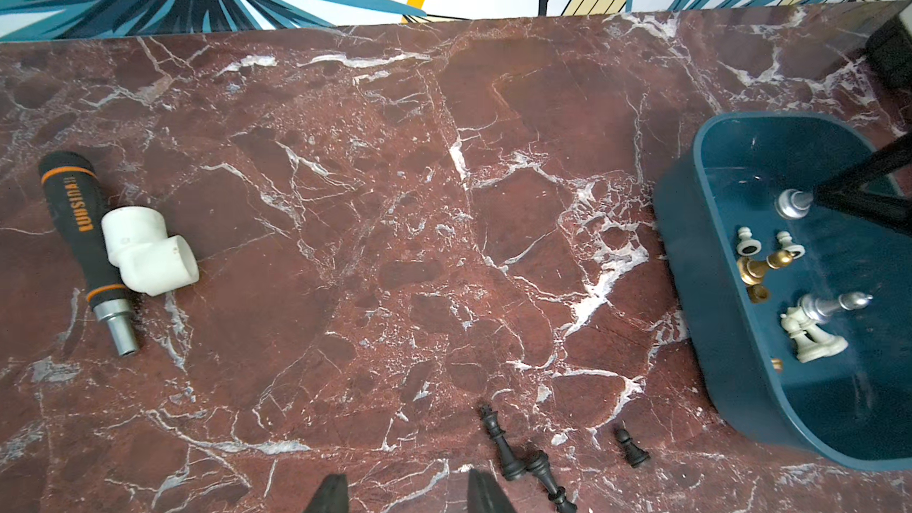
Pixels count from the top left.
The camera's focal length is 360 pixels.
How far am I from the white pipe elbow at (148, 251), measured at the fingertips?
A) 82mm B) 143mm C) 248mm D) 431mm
C)

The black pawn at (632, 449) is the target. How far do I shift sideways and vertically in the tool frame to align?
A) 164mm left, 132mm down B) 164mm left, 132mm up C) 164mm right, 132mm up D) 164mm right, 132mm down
D)

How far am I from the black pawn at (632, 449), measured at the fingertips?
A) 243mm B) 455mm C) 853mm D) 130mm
A)

